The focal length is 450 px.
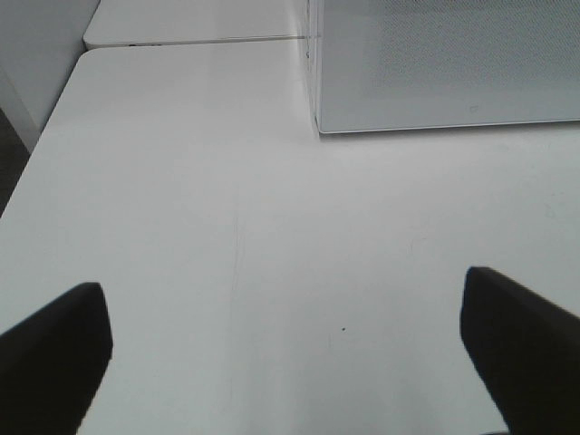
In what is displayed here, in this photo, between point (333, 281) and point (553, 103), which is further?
point (553, 103)

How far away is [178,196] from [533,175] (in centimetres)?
39.8

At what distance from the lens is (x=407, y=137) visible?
553 mm

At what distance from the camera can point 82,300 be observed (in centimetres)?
10.7

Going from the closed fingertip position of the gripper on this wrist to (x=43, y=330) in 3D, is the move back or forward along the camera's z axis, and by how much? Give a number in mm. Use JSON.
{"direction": "back", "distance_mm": 28}

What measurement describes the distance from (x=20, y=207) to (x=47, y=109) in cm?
16.1

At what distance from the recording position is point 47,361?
0.09 metres

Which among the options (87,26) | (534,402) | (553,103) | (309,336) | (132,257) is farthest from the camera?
(87,26)

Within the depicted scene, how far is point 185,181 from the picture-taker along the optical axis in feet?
1.70

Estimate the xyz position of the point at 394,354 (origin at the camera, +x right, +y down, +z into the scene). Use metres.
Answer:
(0.090, 0.133, 0.382)

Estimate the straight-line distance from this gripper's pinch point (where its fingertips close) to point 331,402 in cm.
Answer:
27.4

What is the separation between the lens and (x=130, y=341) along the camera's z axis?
0.40 m

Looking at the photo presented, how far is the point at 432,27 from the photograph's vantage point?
0.44 metres

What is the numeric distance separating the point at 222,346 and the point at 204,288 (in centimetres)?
6.1

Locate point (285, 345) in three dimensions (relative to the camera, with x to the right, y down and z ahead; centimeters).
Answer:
(-0.2, 12.9, 39.0)

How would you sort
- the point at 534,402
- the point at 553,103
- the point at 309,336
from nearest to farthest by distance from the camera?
the point at 534,402, the point at 309,336, the point at 553,103

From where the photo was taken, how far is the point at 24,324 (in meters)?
0.10

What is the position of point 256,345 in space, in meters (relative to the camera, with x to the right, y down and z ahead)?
(-0.027, 0.129, 0.390)

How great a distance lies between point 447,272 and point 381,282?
0.07 m

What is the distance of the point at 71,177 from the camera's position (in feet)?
1.73

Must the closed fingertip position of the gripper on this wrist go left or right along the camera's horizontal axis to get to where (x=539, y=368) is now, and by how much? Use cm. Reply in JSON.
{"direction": "right", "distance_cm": 5.0}

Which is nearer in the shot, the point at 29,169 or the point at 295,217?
the point at 295,217

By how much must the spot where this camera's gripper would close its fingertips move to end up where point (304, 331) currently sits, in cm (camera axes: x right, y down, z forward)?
(1.5, 8.7, 27.7)

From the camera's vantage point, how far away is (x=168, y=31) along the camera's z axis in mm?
726

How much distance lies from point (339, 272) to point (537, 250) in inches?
7.74

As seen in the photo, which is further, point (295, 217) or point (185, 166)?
point (185, 166)

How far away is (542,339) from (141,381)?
35.5cm
